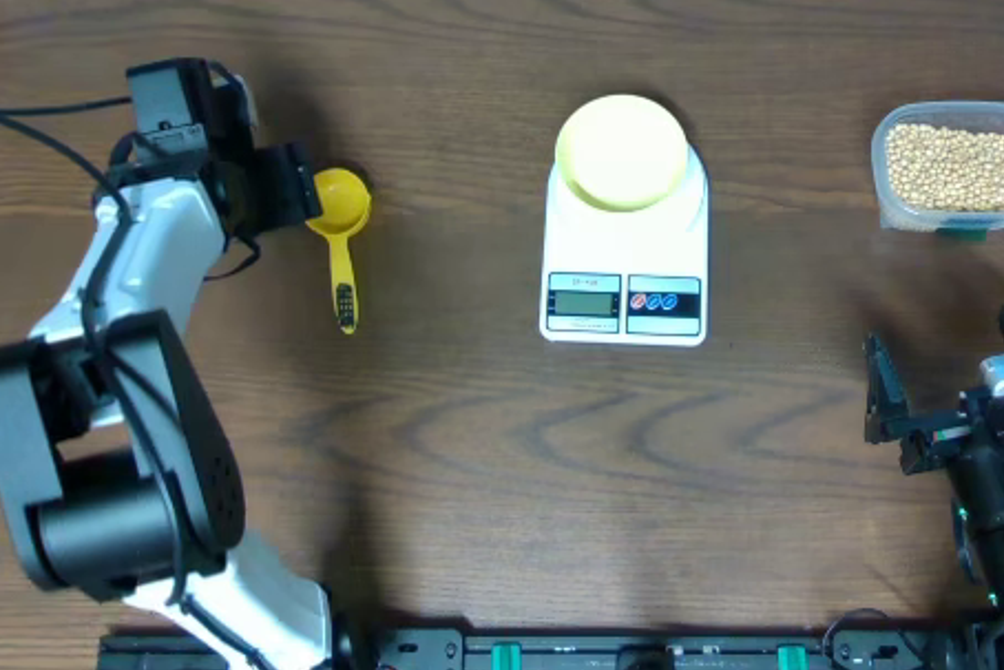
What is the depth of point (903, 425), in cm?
68.8
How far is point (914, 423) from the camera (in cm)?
68.8
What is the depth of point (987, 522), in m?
0.67
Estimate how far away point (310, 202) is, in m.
0.86
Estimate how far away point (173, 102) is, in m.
0.71
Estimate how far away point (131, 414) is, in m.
0.47
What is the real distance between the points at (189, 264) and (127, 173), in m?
0.11
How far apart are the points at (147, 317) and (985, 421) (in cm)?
53.1
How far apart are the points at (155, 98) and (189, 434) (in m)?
0.32
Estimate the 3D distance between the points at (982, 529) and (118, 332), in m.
0.56
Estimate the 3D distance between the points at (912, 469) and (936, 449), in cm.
4.9
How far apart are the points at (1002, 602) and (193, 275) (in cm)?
55.6
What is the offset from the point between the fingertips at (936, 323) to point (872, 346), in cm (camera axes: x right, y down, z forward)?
-4.9, 1.6, -0.5
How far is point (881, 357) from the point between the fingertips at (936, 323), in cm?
5.8
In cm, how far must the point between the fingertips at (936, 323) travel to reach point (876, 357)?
5.9
